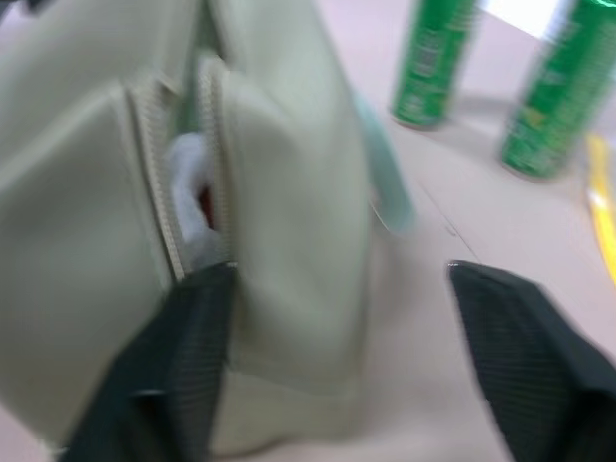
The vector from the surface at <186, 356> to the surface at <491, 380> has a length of 6.1 centimeters.
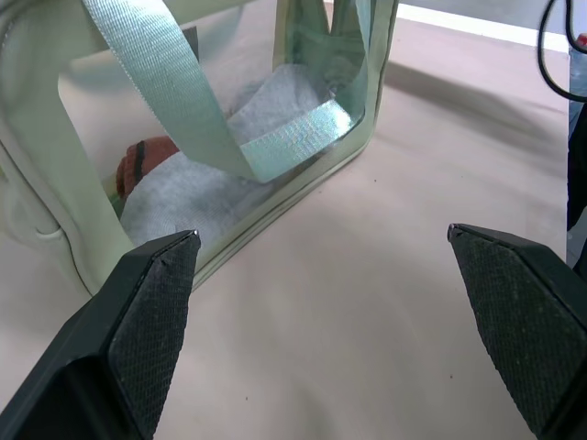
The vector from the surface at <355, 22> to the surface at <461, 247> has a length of 17.8 centimeters.
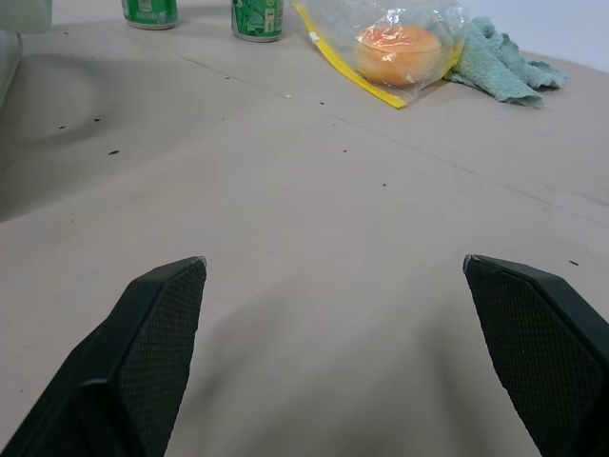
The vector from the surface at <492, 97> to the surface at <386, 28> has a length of 11.6 centimeters.
